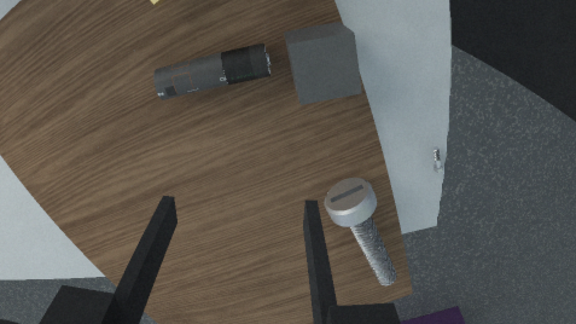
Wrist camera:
estimated 3D distance, the surface at column 21, row 311 to the battery at column 213, row 71: 82.8 in
the bolt at column 352, row 210 → the cube at column 324, row 62 length: 4.2 in
dist the surface at column 341, row 154 to the surface at column 390, row 252: 5.1 in
range offset the surface at column 531, row 253 behind the surface at column 42, row 108: 46.9 in
